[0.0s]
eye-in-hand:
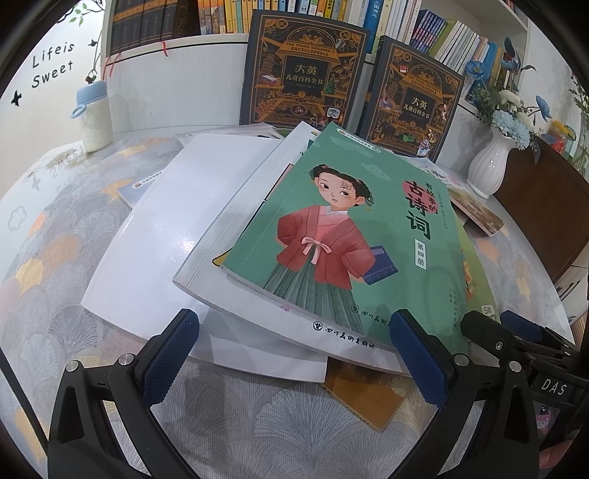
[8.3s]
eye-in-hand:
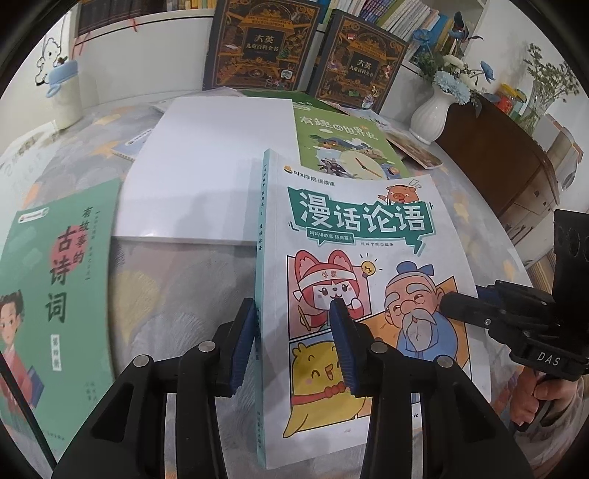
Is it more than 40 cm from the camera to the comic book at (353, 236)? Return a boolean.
false
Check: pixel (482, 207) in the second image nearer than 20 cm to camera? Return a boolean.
false
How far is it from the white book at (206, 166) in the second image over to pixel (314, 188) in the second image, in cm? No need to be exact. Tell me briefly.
Close to 10 cm.
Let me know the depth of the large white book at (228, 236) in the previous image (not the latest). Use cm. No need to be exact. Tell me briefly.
Maybe 13 cm.
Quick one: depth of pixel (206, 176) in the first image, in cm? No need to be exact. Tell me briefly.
Its depth is about 19 cm.
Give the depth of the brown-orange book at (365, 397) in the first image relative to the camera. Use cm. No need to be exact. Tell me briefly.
10 cm or so.
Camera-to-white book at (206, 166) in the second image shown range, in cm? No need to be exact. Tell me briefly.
Depth: 18 cm.
